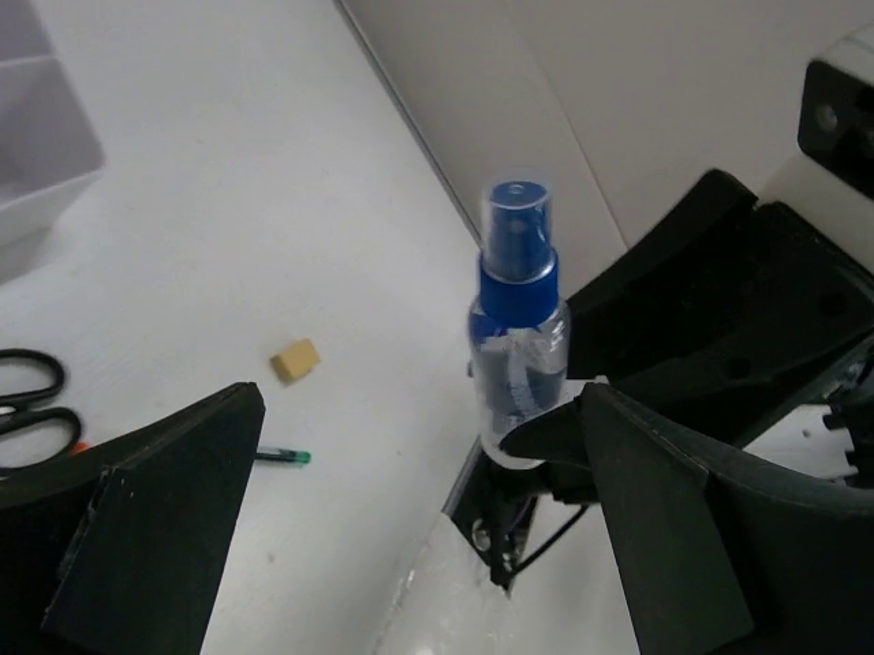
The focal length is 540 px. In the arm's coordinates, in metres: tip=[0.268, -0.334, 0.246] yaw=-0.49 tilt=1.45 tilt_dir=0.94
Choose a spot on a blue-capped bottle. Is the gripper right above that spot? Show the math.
Blue-capped bottle: pixel (516, 319)
Where the gripper would land: (99, 502)
Gap right in the image ≈ 0.004 m
Gap up in the image ≈ 0.014 m
Image right, in the arm's axes = (cos(yaw), sin(yaw)) = (cos(-0.49), sin(-0.49)) = (0.882, -0.471)
Image up, in the arm's axes = (-sin(yaw), cos(yaw)) = (0.471, 0.882)
Move = gap right × image right + gap up × image up = 0.004 × (0.882, -0.471) + 0.014 × (0.471, 0.882) = (0.010, 0.010) m
Target = tip + move = (0.268, -0.334) + (0.010, 0.010) = (0.278, -0.324) m
Distance to move = √(0.010² + 0.010²) = 0.014 m
Lined up (within 0.02 m)? 0.014 < 0.02, so yes
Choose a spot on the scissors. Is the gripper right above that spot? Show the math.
Scissors: pixel (19, 415)
Where the gripper would land: (99, 502)
Gap right in the image ≈ -0.049 m
Gap up in the image ≈ 0.034 m
Image right, in the arm's axes = (cos(yaw), sin(yaw)) = (cos(-0.49), sin(-0.49)) = (0.882, -0.471)
Image up, in the arm's axes = (-sin(yaw), cos(yaw)) = (0.471, 0.882)
Move = gap right × image right + gap up × image up = -0.049 × (0.882, -0.471) + 0.034 × (0.471, 0.882) = (-0.027, 0.053) m
Target = tip + move = (0.268, -0.334) + (-0.027, 0.053) = (0.241, -0.281) m
Distance to move = √((-0.027)² + 0.053²) = 0.059 m
Lined up (within 0.02 m)? 0.059 ≥ 0.02, so no
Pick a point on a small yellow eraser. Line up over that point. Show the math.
Small yellow eraser: pixel (298, 358)
Where the gripper would land: (99, 502)
Gap right in the image ≈ 0.103 m
Gap up in the image ≈ 0.119 m
Image right, in the arm's axes = (cos(yaw), sin(yaw)) = (cos(-0.49), sin(-0.49)) = (0.882, -0.471)
Image up, in the arm's axes = (-sin(yaw), cos(yaw)) = (0.471, 0.882)
Move = gap right × image right + gap up × image up = 0.103 × (0.882, -0.471) + 0.119 × (0.471, 0.882) = (0.147, 0.056) m
Target = tip + move = (0.268, -0.334) + (0.147, 0.056) = (0.415, -0.278) m
Distance to move = √(0.147² + 0.056²) = 0.157 m
Lined up before moving (within 0.02 m)? 0.157 ≥ 0.02, so no
